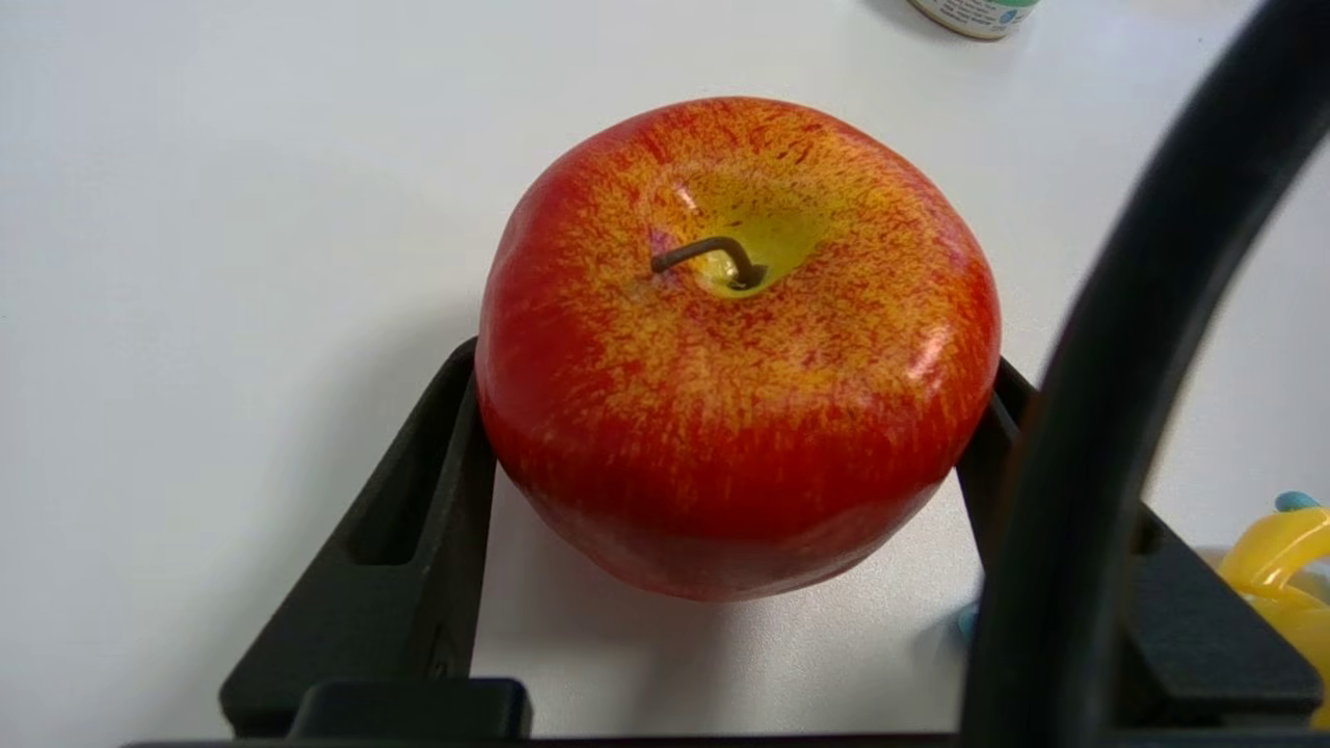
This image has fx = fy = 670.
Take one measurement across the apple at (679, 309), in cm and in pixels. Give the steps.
Actual size ≈ 6.5 cm
Opposite edges: (524, 197), (932, 493)
Apparent size = √((932 - 524)² + (493 - 197)²) = 504 px
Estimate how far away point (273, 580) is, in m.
0.12
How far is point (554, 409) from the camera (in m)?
0.08
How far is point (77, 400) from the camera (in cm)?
12.3
